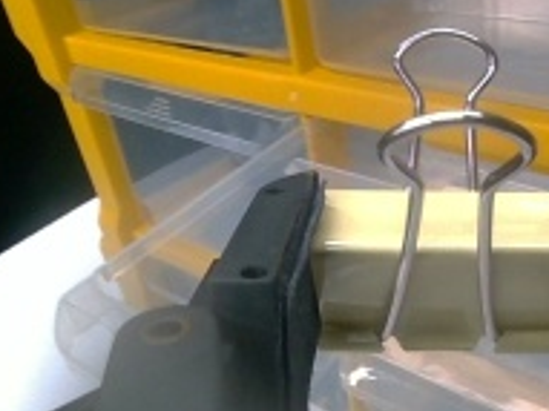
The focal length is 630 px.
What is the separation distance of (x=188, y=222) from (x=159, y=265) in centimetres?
1.6

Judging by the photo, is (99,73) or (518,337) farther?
(99,73)

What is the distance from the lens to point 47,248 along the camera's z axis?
0.544 meters

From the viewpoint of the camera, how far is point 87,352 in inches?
5.19

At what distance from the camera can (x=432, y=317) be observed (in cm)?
8.9

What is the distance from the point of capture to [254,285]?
0.072 metres

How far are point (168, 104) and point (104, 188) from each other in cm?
8.2

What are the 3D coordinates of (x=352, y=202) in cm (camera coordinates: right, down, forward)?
(1.2, 0.0, 9.5)

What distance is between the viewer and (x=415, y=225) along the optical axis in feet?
0.275

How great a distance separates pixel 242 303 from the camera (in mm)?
72

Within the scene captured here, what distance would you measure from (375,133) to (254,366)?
12.2 cm

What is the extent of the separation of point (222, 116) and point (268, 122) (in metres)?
0.021

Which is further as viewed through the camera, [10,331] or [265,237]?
[10,331]

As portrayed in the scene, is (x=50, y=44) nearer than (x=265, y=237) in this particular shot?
No

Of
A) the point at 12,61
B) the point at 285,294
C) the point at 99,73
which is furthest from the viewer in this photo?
the point at 12,61

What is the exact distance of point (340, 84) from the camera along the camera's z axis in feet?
0.582

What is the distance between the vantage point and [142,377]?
0.064 metres

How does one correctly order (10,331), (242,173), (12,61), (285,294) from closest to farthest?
(285,294)
(242,173)
(10,331)
(12,61)

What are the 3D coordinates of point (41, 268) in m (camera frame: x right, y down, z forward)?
(-0.174, 0.048, 0.521)

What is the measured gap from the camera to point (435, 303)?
0.088 m

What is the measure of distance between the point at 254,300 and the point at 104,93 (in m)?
0.204

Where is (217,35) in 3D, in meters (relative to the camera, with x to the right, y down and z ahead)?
(-0.019, -0.058, 0.219)

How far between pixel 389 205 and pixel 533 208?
0.021 metres
